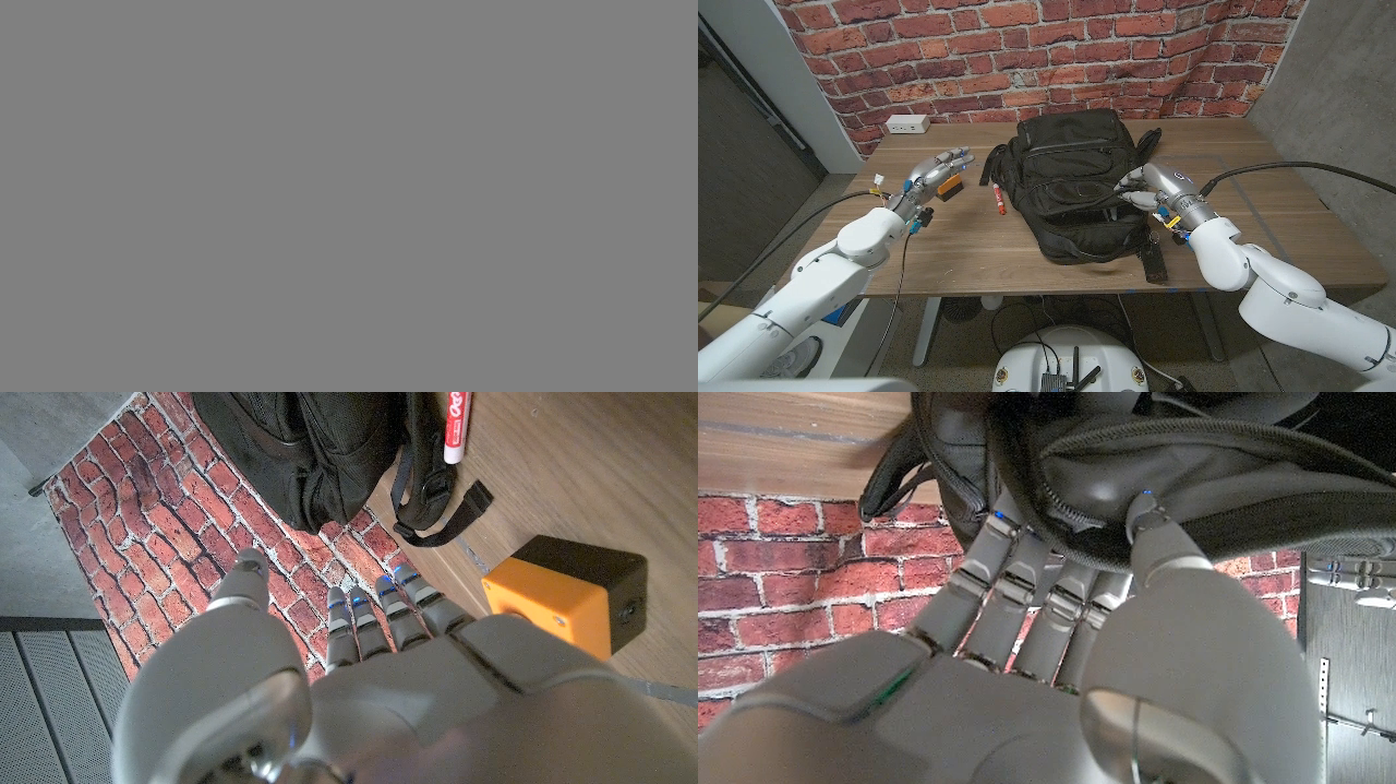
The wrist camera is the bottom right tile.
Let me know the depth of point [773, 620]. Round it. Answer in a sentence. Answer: The distance from the camera to point [773, 620] is 62 cm.
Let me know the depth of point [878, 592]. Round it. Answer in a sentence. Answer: The distance from the camera to point [878, 592] is 60 cm.
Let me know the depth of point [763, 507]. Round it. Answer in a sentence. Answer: The distance from the camera to point [763, 507] is 60 cm.
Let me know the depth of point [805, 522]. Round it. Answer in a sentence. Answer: The distance from the camera to point [805, 522] is 63 cm.
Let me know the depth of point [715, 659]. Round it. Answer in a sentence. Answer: The distance from the camera to point [715, 659] is 59 cm.
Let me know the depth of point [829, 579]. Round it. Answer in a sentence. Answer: The distance from the camera to point [829, 579] is 62 cm.
